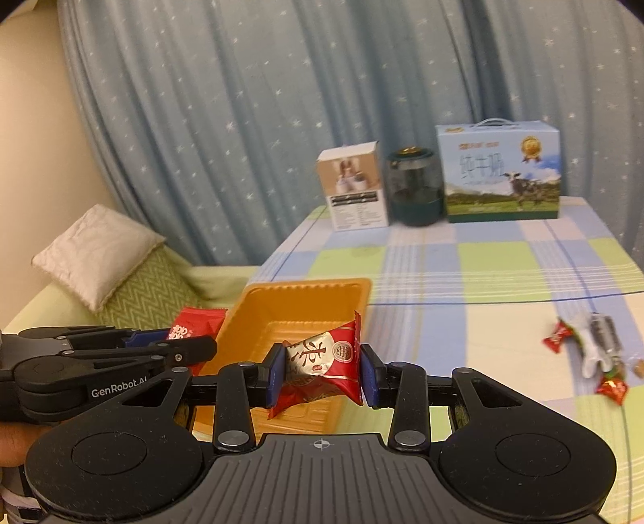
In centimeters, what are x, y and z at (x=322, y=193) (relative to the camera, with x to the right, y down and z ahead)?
(0.5, -27.9, 96.1)

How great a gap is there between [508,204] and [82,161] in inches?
67.45

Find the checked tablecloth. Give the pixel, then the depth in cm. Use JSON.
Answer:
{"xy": [483, 274], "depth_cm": 46.4}

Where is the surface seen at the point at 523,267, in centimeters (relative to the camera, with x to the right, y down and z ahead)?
(35.7, -2.1, 44.5)

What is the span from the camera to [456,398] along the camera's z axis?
7.9 cm

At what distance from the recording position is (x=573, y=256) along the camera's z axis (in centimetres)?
41.4

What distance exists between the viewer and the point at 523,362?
1.018 feet

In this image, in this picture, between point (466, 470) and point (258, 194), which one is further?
point (258, 194)

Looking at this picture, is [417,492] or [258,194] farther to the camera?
[258,194]

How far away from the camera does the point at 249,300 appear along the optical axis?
19.52 inches

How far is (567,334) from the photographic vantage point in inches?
11.61

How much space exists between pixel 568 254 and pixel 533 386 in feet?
1.023

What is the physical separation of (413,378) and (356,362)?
4.5 cm

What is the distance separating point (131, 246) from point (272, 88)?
0.762m

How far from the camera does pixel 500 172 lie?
0.521 meters

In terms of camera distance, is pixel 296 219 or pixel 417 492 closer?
pixel 417 492

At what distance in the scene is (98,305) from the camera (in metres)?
0.832

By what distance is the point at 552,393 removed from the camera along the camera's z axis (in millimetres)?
260
